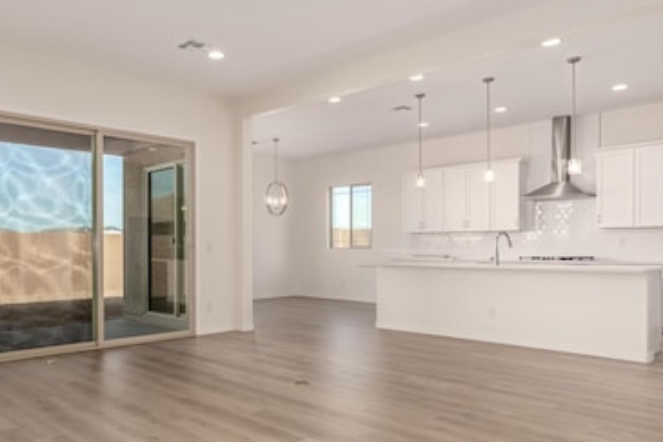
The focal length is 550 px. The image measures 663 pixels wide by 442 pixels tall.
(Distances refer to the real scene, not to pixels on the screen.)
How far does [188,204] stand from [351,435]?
14.0 ft

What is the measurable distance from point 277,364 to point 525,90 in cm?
450

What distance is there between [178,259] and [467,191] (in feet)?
16.5

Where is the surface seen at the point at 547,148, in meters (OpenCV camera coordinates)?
(3.25, -1.09, 8.73)

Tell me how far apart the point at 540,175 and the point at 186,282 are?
565 centimetres

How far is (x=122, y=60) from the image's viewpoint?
5.65 m

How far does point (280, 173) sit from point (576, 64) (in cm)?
703

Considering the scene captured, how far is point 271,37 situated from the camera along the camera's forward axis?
5.15 meters

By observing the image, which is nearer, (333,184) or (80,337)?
(80,337)

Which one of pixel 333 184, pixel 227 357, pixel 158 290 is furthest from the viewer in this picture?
pixel 333 184

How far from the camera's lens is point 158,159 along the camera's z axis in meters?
6.59

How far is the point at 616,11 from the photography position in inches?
165

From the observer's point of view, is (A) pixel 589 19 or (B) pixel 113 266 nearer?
(A) pixel 589 19

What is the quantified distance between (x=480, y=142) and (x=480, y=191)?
2.92ft

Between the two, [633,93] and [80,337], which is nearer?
[80,337]

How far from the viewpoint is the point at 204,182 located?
6.87 m

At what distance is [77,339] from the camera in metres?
5.67

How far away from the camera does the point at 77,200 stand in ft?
18.8

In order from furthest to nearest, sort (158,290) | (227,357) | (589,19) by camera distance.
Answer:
(158,290)
(227,357)
(589,19)

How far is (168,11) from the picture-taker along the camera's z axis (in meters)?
4.50

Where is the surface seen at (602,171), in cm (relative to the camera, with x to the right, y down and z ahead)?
(373, -66, 804)

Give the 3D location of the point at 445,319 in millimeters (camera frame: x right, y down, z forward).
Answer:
(1413, 1245, 6976)

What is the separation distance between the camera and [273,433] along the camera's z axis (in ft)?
10.6
